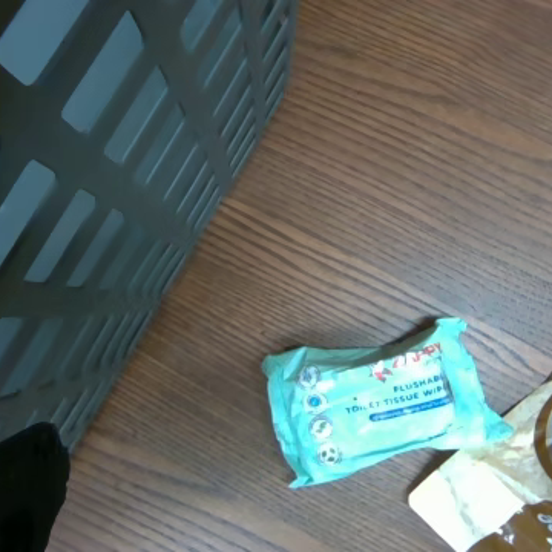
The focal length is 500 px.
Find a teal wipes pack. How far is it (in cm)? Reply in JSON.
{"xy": [374, 404], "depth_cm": 27.4}
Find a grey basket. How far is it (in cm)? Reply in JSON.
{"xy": [40, 124], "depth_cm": 11.0}
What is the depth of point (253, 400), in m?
0.304
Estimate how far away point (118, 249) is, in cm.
19.4
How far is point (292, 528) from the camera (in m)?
0.297
